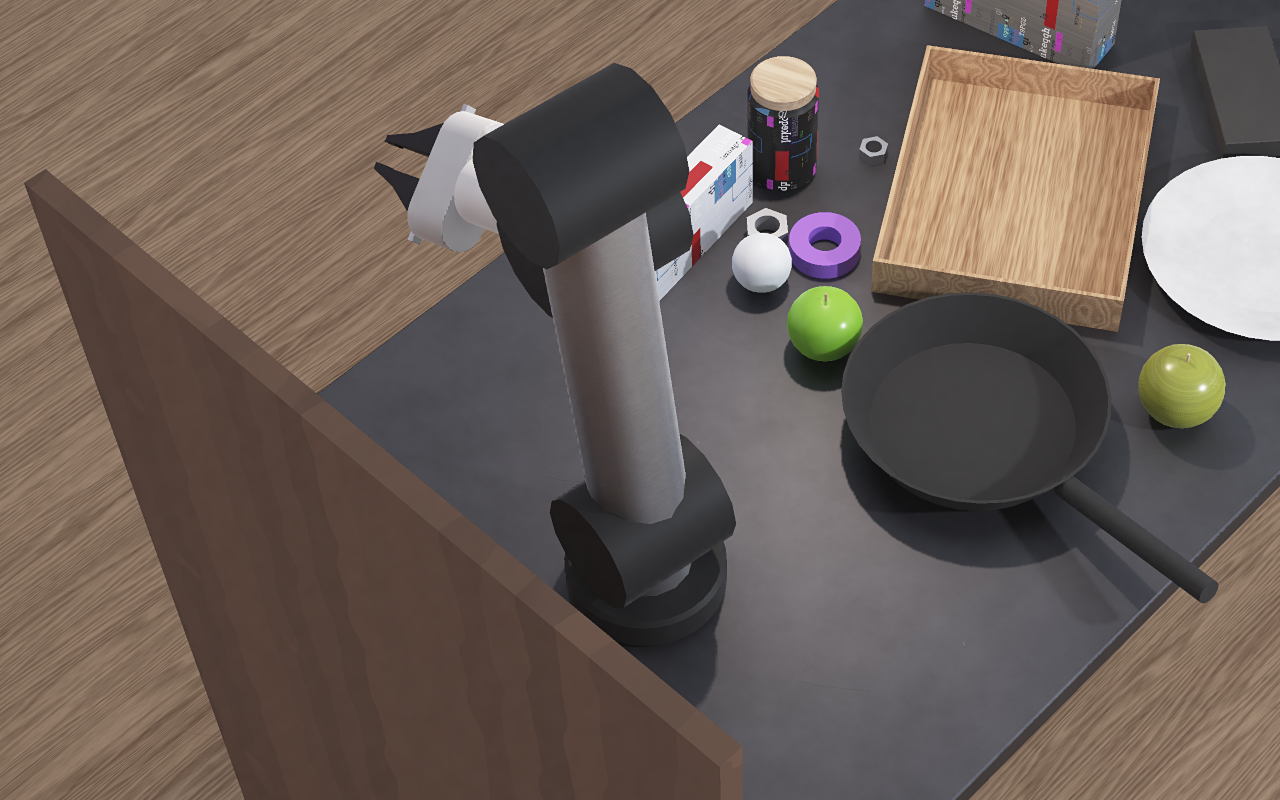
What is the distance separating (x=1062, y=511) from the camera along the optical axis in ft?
6.738

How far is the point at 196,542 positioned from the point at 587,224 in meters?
0.571

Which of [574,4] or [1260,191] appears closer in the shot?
[1260,191]

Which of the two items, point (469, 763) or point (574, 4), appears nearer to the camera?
point (469, 763)

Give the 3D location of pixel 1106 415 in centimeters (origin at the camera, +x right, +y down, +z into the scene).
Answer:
(41.3, 1.4, 206.2)

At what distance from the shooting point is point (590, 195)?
162.3 centimetres

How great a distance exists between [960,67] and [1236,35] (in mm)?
287

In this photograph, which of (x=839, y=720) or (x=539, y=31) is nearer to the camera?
(x=839, y=720)

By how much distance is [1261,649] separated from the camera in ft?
9.146

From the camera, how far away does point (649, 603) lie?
1969mm

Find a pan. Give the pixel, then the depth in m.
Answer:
[991, 413], 2.119 m

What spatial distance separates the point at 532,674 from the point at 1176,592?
146.1 centimetres

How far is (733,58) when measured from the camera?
3.447 metres

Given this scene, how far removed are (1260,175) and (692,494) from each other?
0.729 meters

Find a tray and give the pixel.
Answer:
(1018, 185)

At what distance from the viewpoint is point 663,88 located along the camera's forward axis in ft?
11.199

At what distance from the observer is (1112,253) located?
7.326ft

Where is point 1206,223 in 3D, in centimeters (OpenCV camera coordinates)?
(54.8, -17.1, 225.1)

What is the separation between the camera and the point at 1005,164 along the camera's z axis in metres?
2.310
